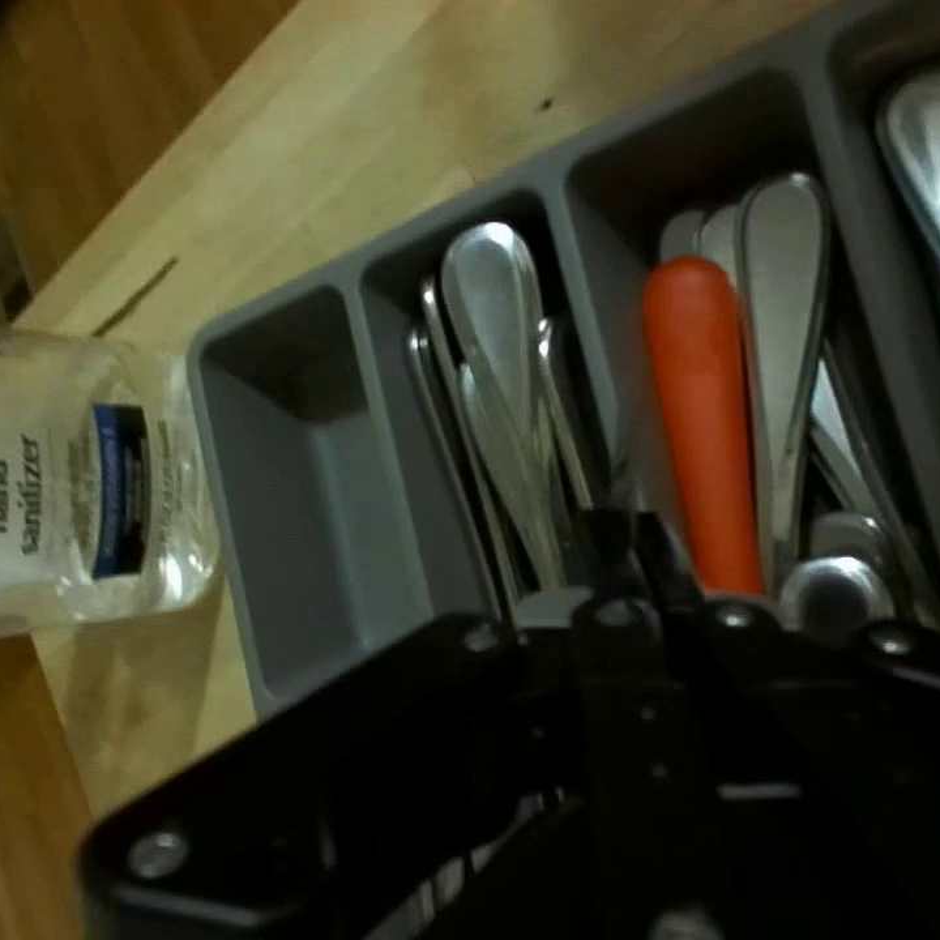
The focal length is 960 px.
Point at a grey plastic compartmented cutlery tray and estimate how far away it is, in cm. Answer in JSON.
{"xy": [349, 550], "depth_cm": 31.8}
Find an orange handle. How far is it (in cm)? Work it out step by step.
Location: (691, 304)
Edges: (664, 430), (748, 423)
Size in the image = √((748 - 664)² + (430 - 423)²) = 84 px
True size ≈ 2.0 cm
Depth = focal length × true size / size in the image = 960 × 2.0 / 84 = 22.9 cm
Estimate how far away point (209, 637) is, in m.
0.359
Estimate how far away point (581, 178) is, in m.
0.232
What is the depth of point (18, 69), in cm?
191.5
